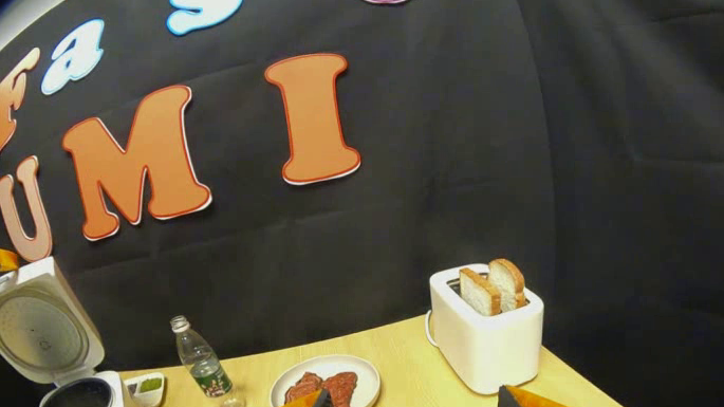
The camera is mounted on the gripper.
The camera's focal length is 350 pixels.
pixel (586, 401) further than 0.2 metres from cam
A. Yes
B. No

A

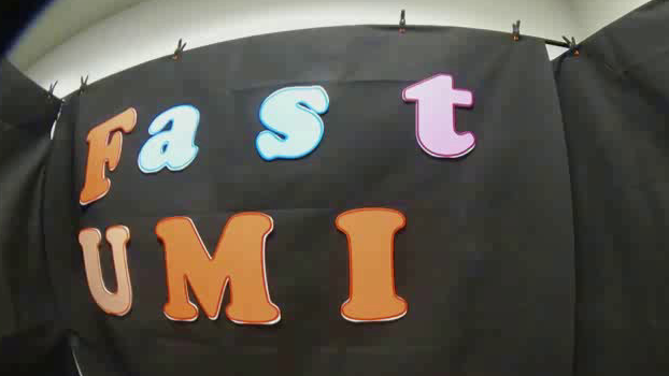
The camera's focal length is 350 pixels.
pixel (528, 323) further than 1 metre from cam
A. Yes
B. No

B

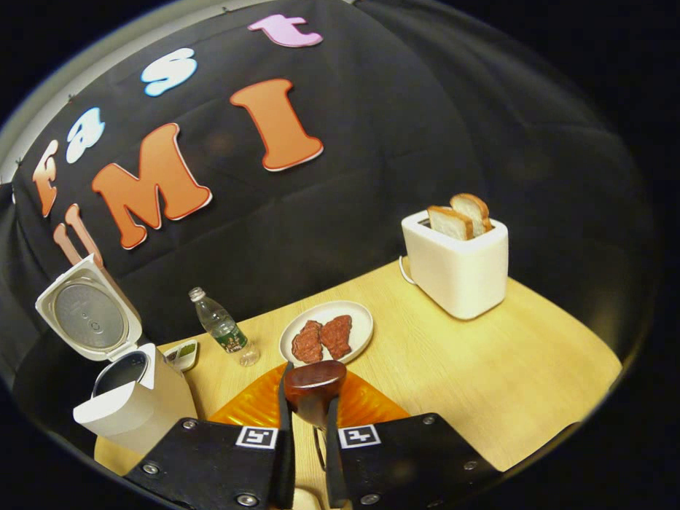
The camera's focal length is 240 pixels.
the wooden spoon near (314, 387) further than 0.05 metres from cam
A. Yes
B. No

A

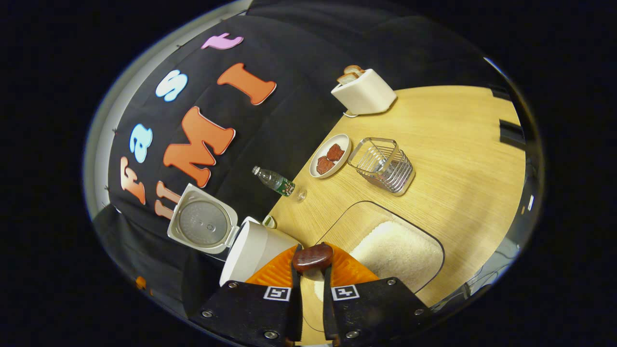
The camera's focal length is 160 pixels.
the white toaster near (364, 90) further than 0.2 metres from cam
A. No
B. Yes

B

